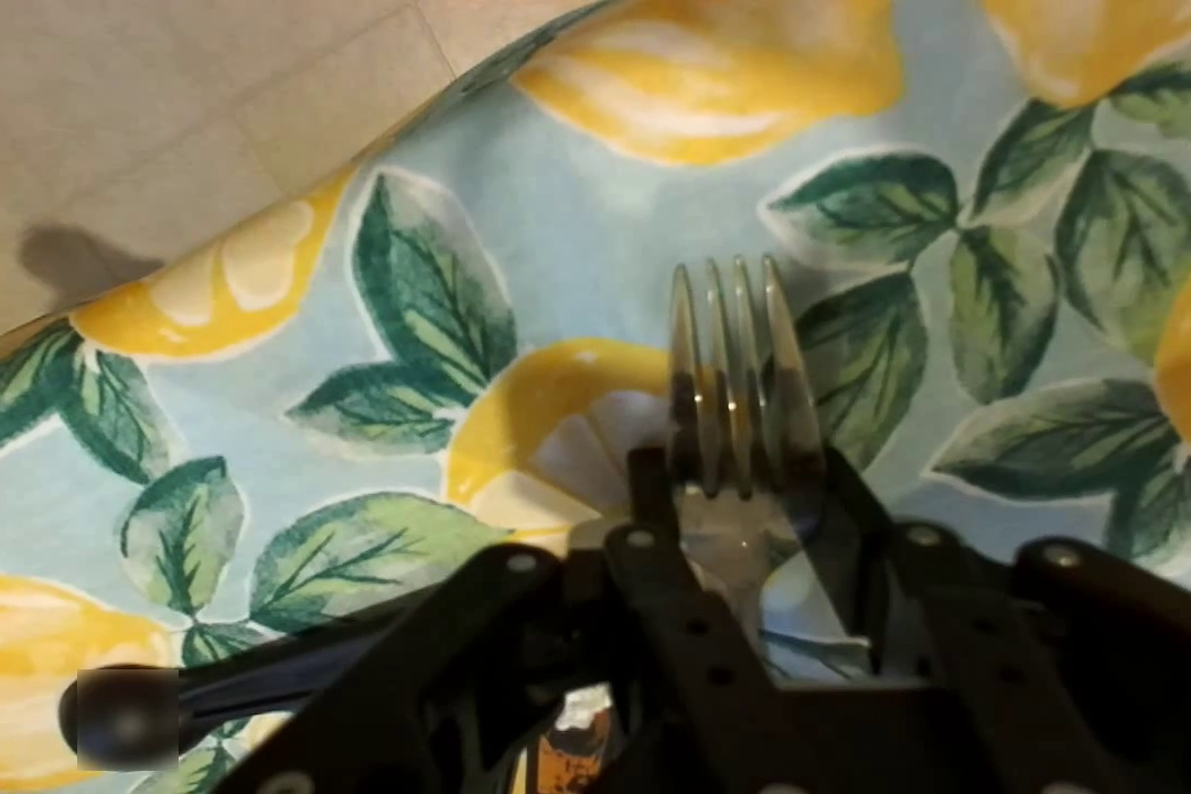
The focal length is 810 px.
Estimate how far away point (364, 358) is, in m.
0.160
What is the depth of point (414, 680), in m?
0.094
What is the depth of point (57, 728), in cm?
20.3
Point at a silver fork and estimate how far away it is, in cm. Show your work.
Pixel: (743, 444)
Endpoints: (678, 486), (823, 455)
Apparent span = sqrt((823 - 678)^2 + (486 - 455)^2) = 148 px
Real span: about 2.7 cm
Distance = focal length * real span / apparent span = 810 * 2.7 / 148 = 14.8 cm
